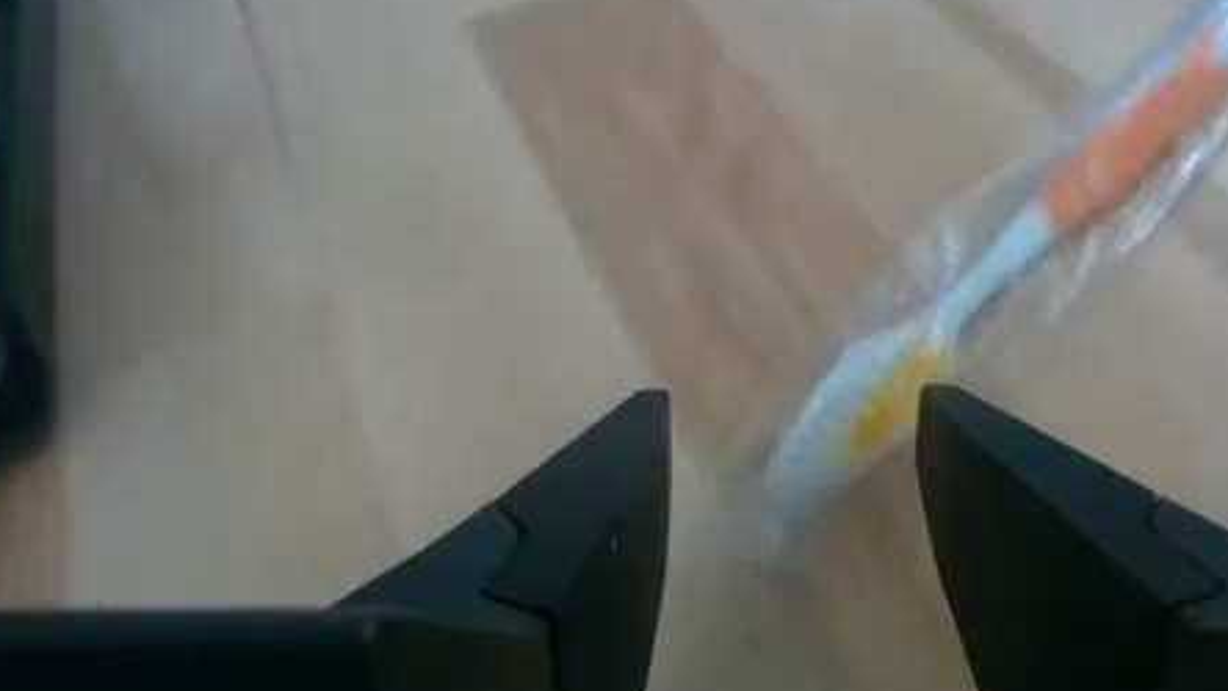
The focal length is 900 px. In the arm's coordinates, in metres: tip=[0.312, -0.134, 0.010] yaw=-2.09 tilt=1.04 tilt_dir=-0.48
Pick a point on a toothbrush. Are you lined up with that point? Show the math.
Toothbrush: at (861, 407)
Going straight down, the gripper lands at: (807, 500)
Gap right in the picture ≈ 0.009 m
Gap up in the picture ≈ 0.014 m
Picture right, in the arm's axes = (cos(yaw), sin(yaw)) = (cos(-2.09), sin(-2.09)) = (-0.496, -0.868)
Picture up, in the arm's axes = (-sin(yaw), cos(yaw)) = (0.868, -0.496)
Move = gap right · picture right + gap up · picture up = 0.009 · (-0.496, -0.868) + 0.014 · (0.868, -0.496) = (0.008, -0.015) m
Goal = tip + move = (0.312, -0.134) + (0.008, -0.015) = (0.320, -0.149) m
Distance to move = √(0.008² + (-0.015)²) = 0.017 m
Lined up (within 0.02 m)? 0.017 < 0.02, so yes
